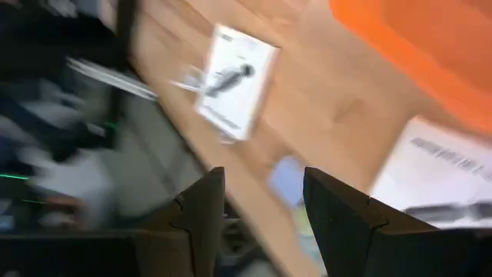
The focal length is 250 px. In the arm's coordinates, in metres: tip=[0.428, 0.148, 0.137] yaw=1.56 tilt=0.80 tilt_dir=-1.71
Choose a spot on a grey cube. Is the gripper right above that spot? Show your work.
Grey cube: pixel (286, 178)
Where the gripper would land: (382, 128)
Gap right in the image ≈ -0.088 m
Gap up in the image ≈ -0.071 m
Image right, in the arm's axes = (cos(yaw), sin(yaw)) = (cos(1.56), sin(1.56)) = (0.011, 1.000)
Image up, in the arm's axes = (-sin(yaw), cos(yaw)) = (-1.000, 0.011)
Move = gap right × image right + gap up × image up = -0.088 × (0.011, 1.000) + (-0.071) × (-1.000, 0.011) = (0.070, -0.089) m
Target = tip + move = (0.428, 0.148) + (0.070, -0.089) = (0.498, 0.059) m
Length of the move = √(0.070² + (-0.089)²) = 0.113 m
Lined up (within 0.02 m)? 0.113 ≥ 0.02, so no
